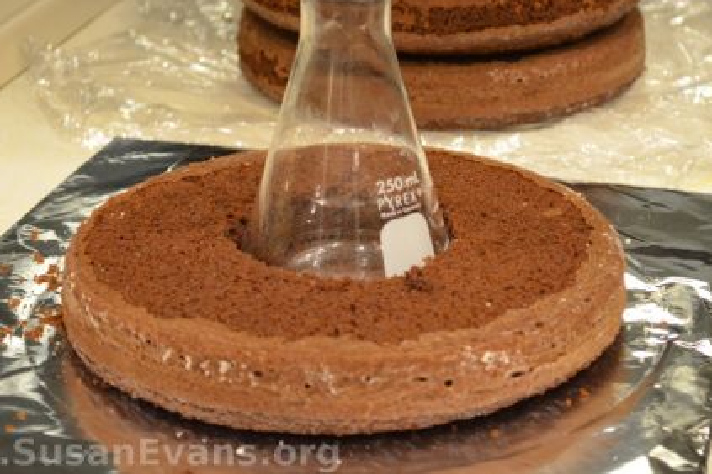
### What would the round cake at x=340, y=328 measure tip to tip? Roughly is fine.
229 mm

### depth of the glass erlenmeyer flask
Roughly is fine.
1073 mm

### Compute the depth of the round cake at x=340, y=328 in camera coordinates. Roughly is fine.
1020 mm

